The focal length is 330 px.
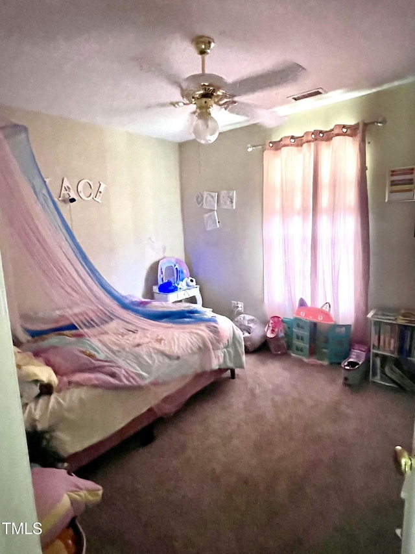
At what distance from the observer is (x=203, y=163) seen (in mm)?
4293

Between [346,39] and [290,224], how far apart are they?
176 cm

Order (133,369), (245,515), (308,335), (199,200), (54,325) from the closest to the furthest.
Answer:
(245,515), (133,369), (54,325), (308,335), (199,200)

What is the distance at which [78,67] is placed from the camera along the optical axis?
227cm

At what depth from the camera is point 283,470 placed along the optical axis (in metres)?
2.01

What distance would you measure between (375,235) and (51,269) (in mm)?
2783

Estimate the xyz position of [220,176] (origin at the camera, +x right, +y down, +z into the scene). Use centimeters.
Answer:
(17, -126, 416)

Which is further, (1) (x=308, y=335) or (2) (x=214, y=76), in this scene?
(1) (x=308, y=335)

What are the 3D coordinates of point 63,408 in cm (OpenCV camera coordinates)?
(-79, 72, 183)

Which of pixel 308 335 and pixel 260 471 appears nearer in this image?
pixel 260 471

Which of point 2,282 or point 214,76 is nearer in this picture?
point 2,282

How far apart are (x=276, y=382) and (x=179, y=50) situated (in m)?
2.73

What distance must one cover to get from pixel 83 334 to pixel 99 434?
0.72 m

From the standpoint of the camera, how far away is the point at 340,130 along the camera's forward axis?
3107mm

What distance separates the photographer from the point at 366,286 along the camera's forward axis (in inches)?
124

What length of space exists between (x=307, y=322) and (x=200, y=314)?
46.9 inches

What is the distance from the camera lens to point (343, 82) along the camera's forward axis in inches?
107

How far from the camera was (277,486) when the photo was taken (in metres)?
1.90

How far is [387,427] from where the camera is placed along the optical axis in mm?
2371

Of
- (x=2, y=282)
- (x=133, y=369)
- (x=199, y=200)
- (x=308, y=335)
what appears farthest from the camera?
(x=199, y=200)

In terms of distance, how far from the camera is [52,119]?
3197 millimetres

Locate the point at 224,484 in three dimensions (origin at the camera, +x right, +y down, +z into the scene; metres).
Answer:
(0.10, 1.20, 1.93)

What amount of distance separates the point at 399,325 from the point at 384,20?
7.22 feet
